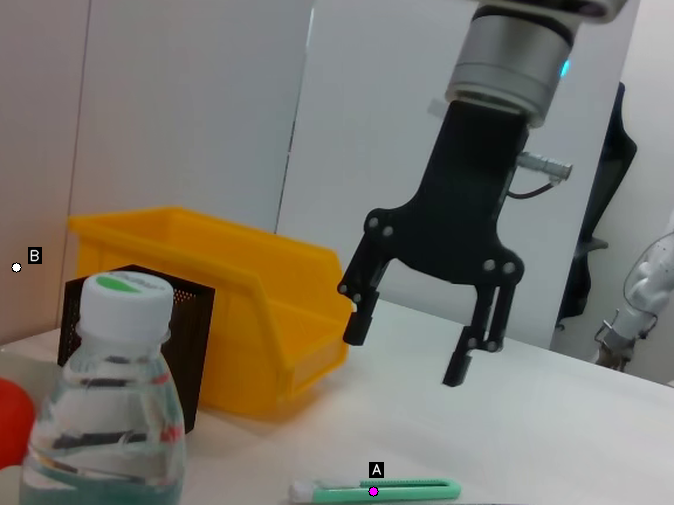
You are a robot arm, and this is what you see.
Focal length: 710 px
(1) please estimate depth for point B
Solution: 0.608 m
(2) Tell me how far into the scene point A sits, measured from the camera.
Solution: 0.473 m
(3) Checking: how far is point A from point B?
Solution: 0.356 m
